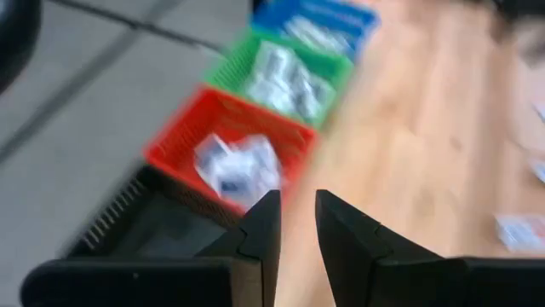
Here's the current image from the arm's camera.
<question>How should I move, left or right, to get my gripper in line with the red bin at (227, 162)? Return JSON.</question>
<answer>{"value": "left"}</answer>
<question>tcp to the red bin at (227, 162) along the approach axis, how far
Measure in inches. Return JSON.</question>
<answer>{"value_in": 7.8}</answer>
